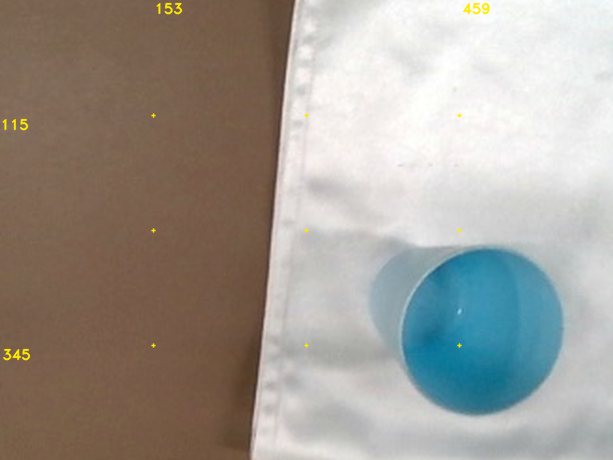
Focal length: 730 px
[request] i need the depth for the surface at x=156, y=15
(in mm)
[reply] 377 millimetres
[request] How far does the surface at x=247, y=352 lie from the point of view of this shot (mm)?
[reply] 396 millimetres
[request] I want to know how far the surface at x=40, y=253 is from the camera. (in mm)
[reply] 381 millimetres
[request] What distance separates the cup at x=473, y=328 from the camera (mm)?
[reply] 392 millimetres
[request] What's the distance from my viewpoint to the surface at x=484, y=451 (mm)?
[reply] 405 millimetres
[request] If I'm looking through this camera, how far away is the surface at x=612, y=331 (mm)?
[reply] 411 millimetres
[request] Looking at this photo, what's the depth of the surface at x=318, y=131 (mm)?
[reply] 387 millimetres
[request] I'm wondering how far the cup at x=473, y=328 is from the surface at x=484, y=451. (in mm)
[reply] 73 millimetres
